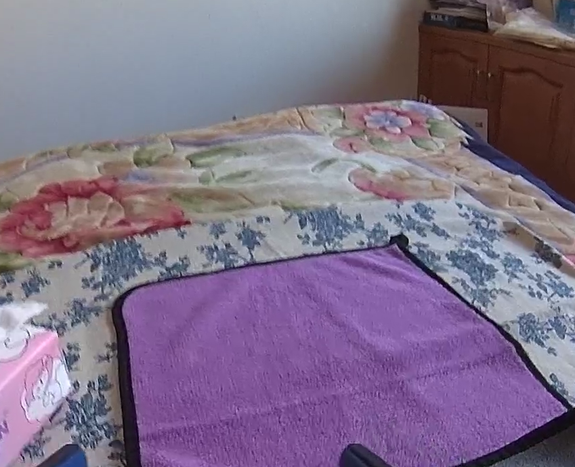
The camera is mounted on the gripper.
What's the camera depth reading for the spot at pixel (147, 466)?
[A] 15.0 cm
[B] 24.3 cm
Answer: B
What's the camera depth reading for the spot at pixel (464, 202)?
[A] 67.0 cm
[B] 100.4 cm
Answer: A
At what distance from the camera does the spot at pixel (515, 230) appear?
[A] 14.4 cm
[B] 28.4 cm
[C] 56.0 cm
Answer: C
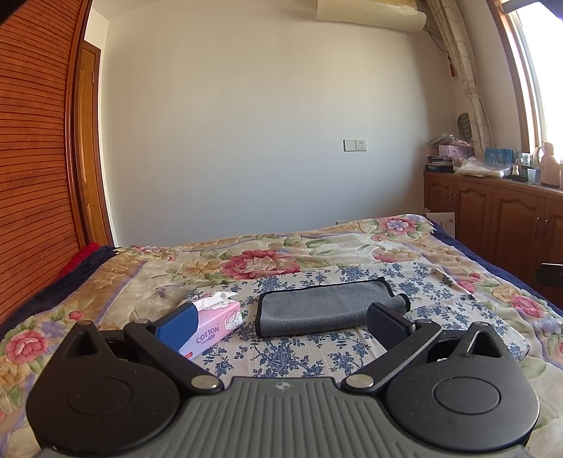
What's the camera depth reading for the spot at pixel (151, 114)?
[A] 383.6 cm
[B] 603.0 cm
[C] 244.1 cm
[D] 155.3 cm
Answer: D
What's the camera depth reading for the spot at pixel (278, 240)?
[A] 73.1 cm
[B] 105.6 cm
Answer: B
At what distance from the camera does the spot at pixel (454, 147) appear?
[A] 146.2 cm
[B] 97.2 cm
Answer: A
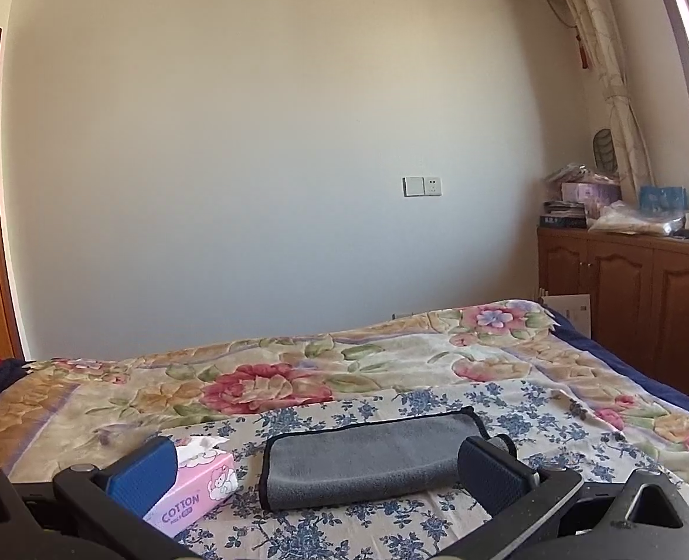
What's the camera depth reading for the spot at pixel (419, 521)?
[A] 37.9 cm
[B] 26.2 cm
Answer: A
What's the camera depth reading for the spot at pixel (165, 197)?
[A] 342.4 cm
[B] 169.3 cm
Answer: B
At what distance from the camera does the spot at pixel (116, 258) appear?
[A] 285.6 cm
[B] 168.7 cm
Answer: B
